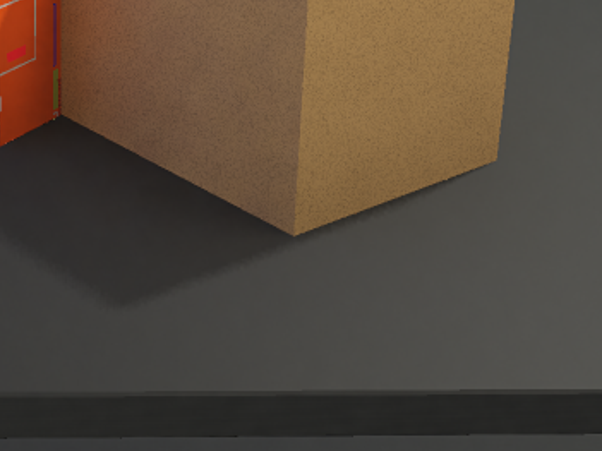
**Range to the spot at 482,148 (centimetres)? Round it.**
Looks like 128 cm.

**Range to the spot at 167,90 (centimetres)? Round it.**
Looks like 123 cm.

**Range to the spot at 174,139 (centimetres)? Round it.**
Looks like 124 cm.

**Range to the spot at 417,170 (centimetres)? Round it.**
Looks like 124 cm.

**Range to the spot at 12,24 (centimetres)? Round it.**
Looks like 125 cm.

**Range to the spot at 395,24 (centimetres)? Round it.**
Looks like 117 cm.

